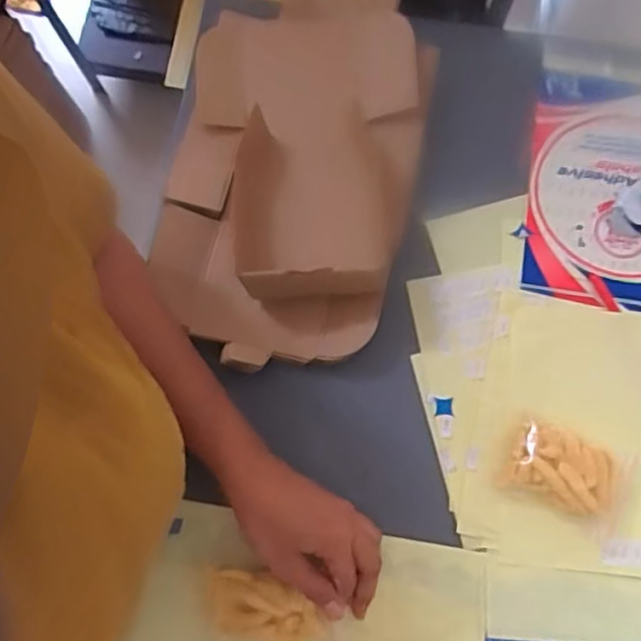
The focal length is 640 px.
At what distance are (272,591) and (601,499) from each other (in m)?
0.255

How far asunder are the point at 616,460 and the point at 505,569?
121 mm

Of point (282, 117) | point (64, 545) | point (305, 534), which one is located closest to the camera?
point (64, 545)

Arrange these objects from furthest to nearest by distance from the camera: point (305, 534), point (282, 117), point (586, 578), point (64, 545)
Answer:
1. point (282, 117)
2. point (586, 578)
3. point (305, 534)
4. point (64, 545)

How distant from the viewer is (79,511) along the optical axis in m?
0.285

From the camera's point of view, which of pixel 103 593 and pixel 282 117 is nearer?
pixel 103 593

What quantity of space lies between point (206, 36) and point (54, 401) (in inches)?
15.81

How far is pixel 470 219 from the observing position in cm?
55.6

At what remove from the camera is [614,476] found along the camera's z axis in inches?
19.27

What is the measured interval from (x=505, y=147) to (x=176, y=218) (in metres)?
0.404

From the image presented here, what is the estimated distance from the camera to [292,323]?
51.7 cm

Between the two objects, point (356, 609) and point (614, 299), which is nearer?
point (356, 609)

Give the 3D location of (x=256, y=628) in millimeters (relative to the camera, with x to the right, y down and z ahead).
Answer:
(-47, 224, 465)

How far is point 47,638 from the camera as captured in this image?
0.273 metres

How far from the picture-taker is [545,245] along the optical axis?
542mm

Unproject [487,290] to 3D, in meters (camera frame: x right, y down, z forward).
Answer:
(0.140, -0.025, 0.535)

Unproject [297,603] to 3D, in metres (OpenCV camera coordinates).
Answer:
(-0.017, 0.203, 0.460)

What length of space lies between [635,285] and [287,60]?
348 millimetres

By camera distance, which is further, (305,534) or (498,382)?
(498,382)

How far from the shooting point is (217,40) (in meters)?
0.553

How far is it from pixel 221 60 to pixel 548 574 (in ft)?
1.642

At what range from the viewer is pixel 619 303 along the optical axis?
53.4 cm

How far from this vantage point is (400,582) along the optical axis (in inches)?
19.35
